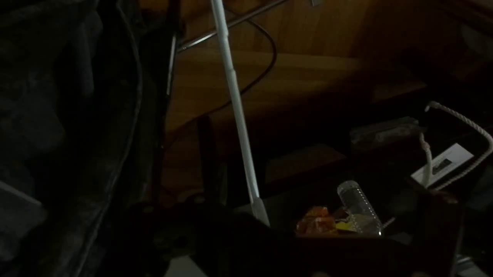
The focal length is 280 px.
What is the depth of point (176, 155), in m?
1.203
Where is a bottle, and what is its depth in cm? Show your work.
Location: (363, 218)
Edges: (349, 215), (370, 204)
Size in the image = √((370 − 349)² + (215 − 204)²) = 24 px
Real size ≈ 6.4 cm
Distance = focal length × real size ÷ size in the image = 280 × 6.4 ÷ 24 = 74.7 cm
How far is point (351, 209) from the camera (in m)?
0.783
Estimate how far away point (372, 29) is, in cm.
99.0
